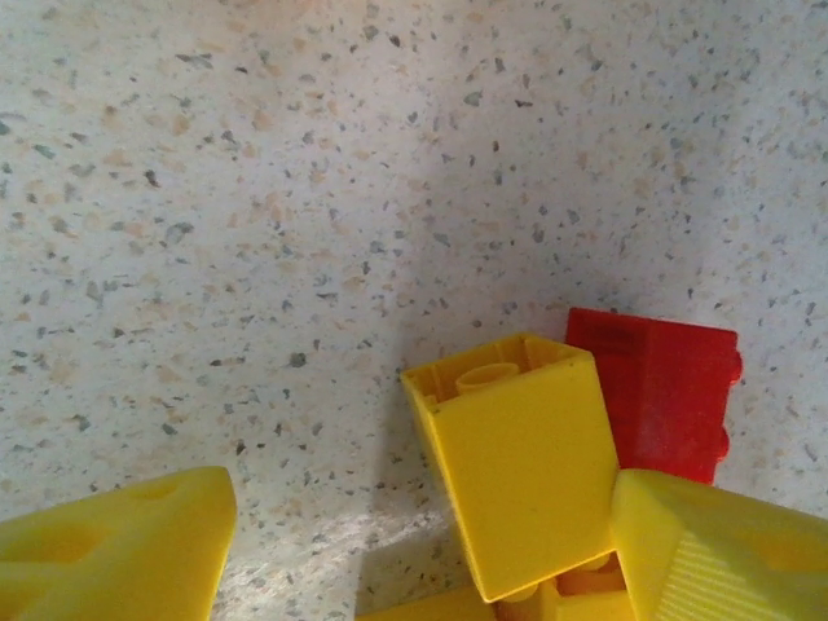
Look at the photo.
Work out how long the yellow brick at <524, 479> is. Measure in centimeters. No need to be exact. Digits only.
5

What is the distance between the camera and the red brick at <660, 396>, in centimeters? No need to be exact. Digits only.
9

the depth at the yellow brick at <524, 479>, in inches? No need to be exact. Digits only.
3

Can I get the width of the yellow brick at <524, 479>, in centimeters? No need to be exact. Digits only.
3

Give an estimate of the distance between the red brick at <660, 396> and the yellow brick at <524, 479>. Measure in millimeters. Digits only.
30

